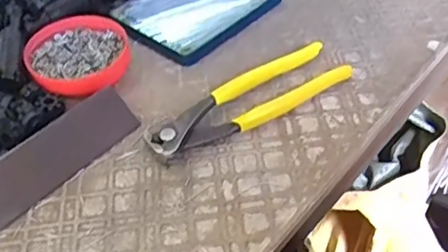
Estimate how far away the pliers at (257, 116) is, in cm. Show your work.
Edge pixels: (161, 157), (346, 64)
True span across the line of sight: about 15.4 cm
Span in pixels = sqrt((346 - 161)^2 + (157 - 64)^2) = 207 px
Focal length: about 540 px
Distance from the camera = focal length * true span / span in pixels = 540 * 15.4 / 207 = 40.2 cm
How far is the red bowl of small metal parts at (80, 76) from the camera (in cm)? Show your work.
Edge pixels: (22, 56), (130, 56)
True span across the line of sight: about 8.5 cm
Span in pixels = 130 - 22 = 108 px
Distance from the camera = focal length * true span / span in pixels = 540 * 8.5 / 108 = 42.5 cm
